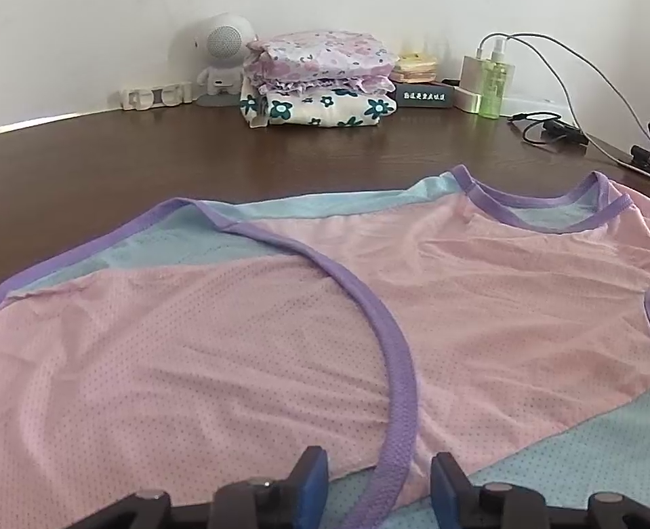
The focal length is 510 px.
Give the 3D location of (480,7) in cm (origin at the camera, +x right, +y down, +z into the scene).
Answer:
(24.9, -45.3, 75.7)

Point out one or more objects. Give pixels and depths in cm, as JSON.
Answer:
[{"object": "brown wooden table", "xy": [97, 160], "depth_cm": 46.3}, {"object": "green bottle", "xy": [491, 85], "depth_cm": 69.5}]

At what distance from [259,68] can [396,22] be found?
314 millimetres

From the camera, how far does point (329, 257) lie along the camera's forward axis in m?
0.288

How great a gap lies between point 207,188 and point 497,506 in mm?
342

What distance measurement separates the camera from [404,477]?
0.159 meters

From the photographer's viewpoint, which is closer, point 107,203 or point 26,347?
point 26,347

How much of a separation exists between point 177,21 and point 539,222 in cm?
58.2

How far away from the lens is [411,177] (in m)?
0.430

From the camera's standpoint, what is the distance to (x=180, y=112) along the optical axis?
62.8cm

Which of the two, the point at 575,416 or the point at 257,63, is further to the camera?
the point at 257,63

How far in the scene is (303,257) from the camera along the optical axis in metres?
0.285

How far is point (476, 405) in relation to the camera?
0.190 m

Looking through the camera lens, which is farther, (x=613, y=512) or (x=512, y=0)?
(x=512, y=0)

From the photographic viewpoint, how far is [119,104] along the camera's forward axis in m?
0.678

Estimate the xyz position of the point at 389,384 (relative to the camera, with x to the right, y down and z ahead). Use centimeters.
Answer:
(2.6, 4.9, 19.9)

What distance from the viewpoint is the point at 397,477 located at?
158 mm

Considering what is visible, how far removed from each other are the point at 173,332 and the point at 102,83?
59.4cm
